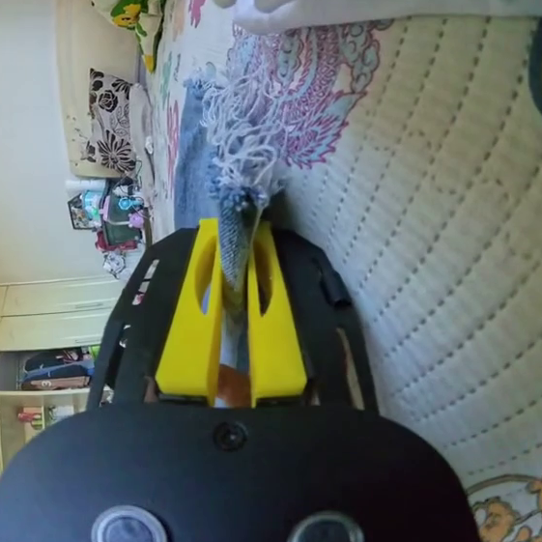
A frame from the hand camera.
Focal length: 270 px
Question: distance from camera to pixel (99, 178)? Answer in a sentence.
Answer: Its depth is about 2.11 meters.

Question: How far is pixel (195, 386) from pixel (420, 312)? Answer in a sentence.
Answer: I'd say 0.07 meters.

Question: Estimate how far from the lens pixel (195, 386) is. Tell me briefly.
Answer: Looks like 0.06 meters.

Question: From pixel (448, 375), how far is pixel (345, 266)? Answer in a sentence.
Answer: It comes to 0.06 meters.

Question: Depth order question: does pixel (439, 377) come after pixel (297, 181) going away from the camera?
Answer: no

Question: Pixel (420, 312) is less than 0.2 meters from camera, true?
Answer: yes

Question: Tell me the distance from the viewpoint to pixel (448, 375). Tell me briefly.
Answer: Roughly 0.08 meters from the viewpoint.

